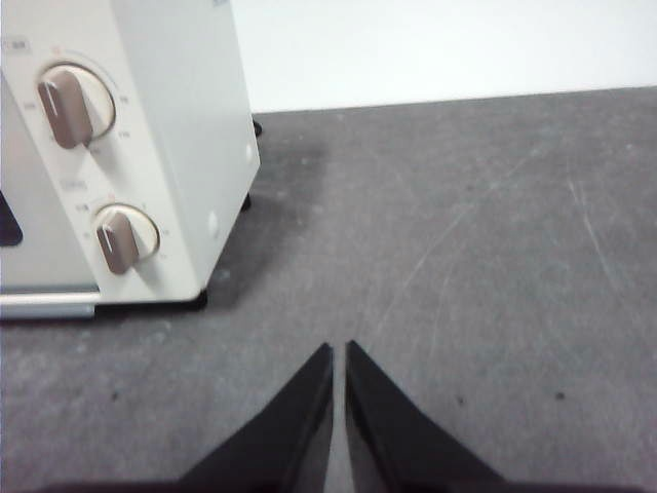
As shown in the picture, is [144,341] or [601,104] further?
[601,104]

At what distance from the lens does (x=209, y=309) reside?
1.085 feet

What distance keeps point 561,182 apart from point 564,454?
307 millimetres

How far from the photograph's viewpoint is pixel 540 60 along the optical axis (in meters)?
0.67

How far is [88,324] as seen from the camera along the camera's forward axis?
1.069ft

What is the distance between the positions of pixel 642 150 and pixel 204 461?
577 millimetres

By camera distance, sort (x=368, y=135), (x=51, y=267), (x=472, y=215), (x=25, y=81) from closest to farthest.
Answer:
(x=25, y=81)
(x=51, y=267)
(x=472, y=215)
(x=368, y=135)

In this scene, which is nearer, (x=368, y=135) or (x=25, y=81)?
(x=25, y=81)

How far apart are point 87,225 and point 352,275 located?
18.0cm

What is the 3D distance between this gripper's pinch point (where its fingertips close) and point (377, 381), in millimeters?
28

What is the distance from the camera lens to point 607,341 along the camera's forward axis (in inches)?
11.05

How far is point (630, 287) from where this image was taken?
1.054 ft

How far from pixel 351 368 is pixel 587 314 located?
25.5cm

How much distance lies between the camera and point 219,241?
325 millimetres

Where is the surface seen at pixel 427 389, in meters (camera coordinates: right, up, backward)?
(0.051, -0.081, -0.260)

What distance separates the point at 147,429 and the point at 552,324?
0.816 ft

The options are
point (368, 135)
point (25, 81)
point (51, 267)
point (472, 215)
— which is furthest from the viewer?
point (368, 135)

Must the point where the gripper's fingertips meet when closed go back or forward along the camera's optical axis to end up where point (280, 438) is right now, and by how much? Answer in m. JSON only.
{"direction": "back", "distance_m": 0.047}

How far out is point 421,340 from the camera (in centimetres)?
29.1

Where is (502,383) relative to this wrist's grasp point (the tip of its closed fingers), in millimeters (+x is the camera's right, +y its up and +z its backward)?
(92, -48, -137)

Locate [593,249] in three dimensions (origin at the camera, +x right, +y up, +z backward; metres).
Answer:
(0.199, -0.003, -0.360)

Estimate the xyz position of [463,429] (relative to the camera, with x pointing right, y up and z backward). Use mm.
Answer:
(65, -94, -237)

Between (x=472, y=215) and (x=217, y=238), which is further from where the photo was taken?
(x=472, y=215)

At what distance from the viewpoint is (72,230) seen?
27.3 centimetres

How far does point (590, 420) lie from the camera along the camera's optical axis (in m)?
0.24

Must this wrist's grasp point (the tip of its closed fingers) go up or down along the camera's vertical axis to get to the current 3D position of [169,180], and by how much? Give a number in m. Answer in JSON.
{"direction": "up", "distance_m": 0.065}

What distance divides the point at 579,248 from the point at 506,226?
58 mm
